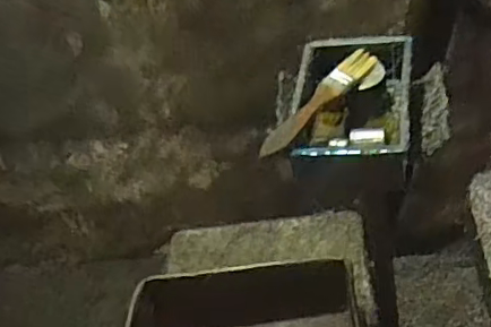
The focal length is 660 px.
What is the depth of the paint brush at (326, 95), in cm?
53.2
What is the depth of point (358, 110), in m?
0.528
